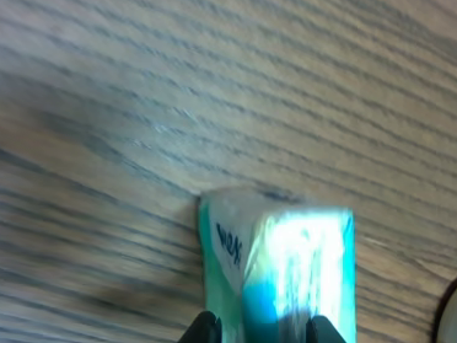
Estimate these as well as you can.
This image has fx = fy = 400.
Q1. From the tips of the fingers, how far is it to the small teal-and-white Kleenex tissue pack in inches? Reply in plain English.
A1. The Euclidean distance from the gripper fingertips to the small teal-and-white Kleenex tissue pack is 1.0 in.

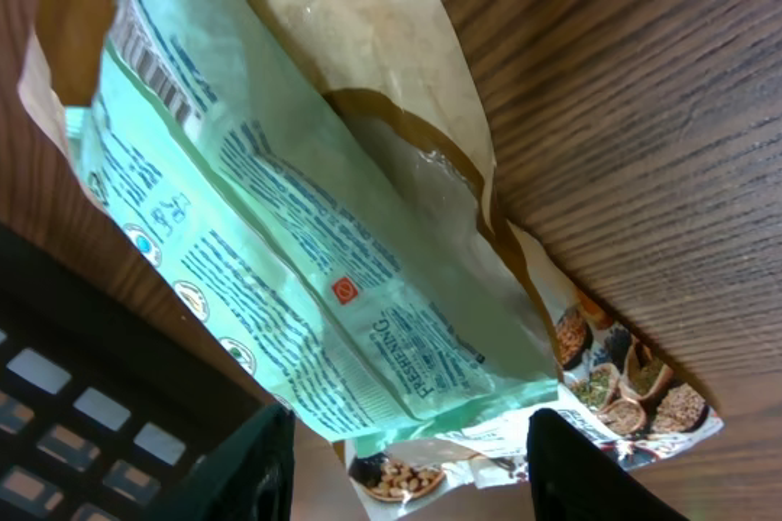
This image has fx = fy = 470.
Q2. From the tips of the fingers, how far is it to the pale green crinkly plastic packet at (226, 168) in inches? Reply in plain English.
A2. The Euclidean distance from the gripper fingertips to the pale green crinkly plastic packet is 2.6 in.

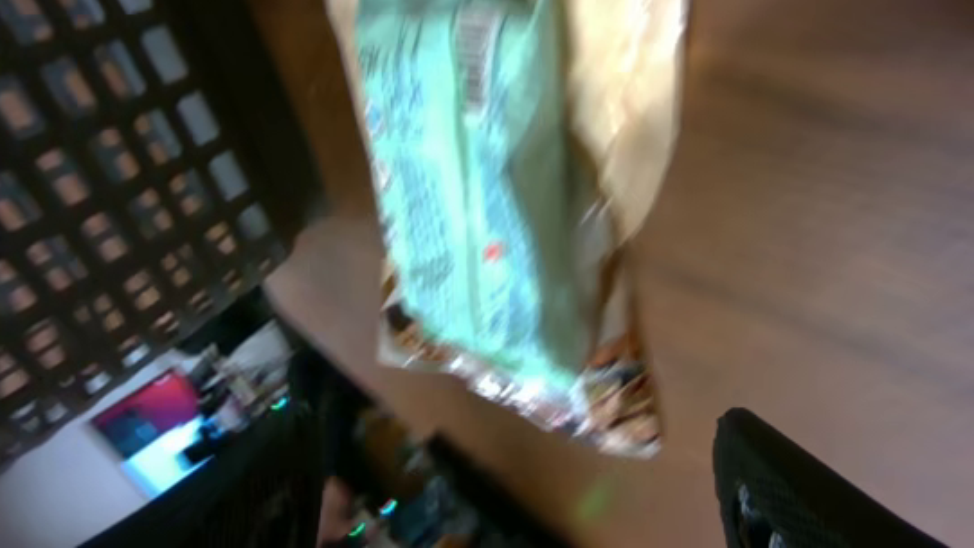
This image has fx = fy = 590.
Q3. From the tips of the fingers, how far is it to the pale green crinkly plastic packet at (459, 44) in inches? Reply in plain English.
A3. The Euclidean distance from the gripper fingertips to the pale green crinkly plastic packet is 3.9 in.

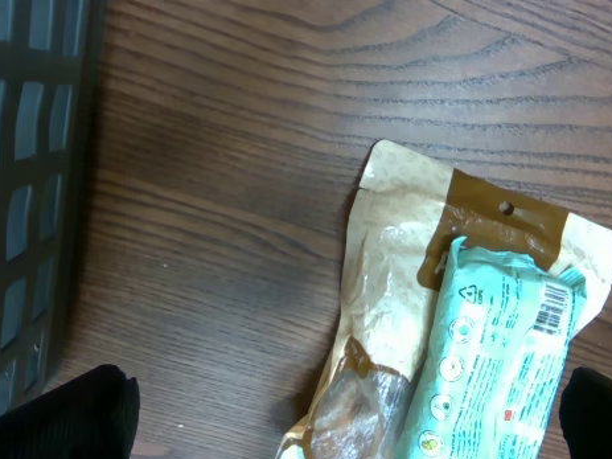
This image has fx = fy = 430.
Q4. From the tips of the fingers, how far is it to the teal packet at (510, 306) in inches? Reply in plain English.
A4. The Euclidean distance from the gripper fingertips to the teal packet is 5.3 in.

